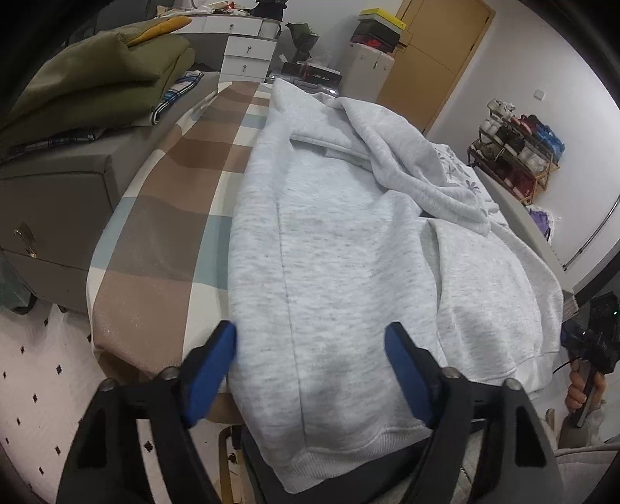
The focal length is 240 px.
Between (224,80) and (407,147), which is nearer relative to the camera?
(407,147)

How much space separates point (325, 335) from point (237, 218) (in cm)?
7.7

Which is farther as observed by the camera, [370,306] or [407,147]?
[407,147]

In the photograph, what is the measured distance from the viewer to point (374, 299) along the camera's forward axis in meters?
0.133

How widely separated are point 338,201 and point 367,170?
0.332ft

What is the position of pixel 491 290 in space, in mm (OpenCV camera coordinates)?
(164, 23, 170)

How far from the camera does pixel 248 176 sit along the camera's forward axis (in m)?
0.144

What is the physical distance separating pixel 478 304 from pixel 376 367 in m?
0.105

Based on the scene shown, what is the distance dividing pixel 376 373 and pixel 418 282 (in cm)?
6.1

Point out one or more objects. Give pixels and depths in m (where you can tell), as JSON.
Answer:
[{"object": "light grey sweatshirt", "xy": [349, 252], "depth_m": 0.148}, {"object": "shoe rack", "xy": [515, 155]}, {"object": "grey ottoman", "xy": [54, 217]}]

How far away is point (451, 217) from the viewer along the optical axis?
0.213 meters

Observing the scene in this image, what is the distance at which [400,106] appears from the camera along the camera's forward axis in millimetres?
1802

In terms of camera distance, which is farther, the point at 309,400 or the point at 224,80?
the point at 224,80

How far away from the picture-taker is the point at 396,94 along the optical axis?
67.10 inches

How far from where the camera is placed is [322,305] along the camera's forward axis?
12.2 cm

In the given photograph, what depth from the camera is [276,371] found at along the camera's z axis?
93 millimetres

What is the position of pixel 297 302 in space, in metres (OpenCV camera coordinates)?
(-0.006, 0.019, 0.118)

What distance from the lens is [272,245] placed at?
0.125m
